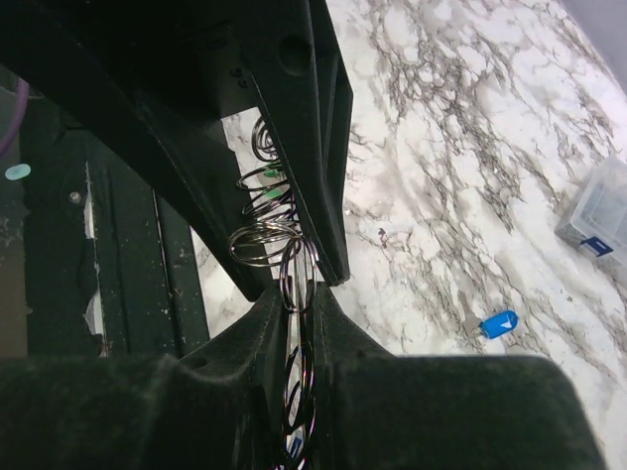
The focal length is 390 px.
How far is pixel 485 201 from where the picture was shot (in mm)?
495

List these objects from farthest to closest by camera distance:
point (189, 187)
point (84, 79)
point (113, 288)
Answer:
point (113, 288), point (189, 187), point (84, 79)

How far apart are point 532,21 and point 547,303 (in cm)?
50.7

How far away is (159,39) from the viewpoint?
111 millimetres

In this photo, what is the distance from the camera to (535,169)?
531mm

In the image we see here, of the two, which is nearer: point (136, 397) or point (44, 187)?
point (136, 397)

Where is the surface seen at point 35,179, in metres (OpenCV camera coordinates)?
(-0.289, -0.057, 0.404)

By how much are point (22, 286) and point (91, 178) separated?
4.92 inches

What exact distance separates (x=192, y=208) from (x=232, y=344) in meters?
0.053

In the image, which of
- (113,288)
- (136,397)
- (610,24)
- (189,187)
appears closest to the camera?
(136,397)

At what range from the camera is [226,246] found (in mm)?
130

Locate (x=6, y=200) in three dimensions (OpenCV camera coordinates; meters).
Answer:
(-0.309, -0.034, 0.391)

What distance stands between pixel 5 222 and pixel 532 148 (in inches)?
25.45

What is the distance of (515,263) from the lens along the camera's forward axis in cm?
46.7

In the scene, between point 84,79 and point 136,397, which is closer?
point 136,397

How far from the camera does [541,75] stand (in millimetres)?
610

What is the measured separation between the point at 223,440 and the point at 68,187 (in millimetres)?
435

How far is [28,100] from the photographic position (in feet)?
1.434

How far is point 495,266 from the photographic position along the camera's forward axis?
0.461 meters

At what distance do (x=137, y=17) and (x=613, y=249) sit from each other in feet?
1.745

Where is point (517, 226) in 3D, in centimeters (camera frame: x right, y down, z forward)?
(26.0, -1.1, 48.9)

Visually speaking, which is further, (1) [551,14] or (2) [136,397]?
(1) [551,14]

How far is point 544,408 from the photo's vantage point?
3.0 cm
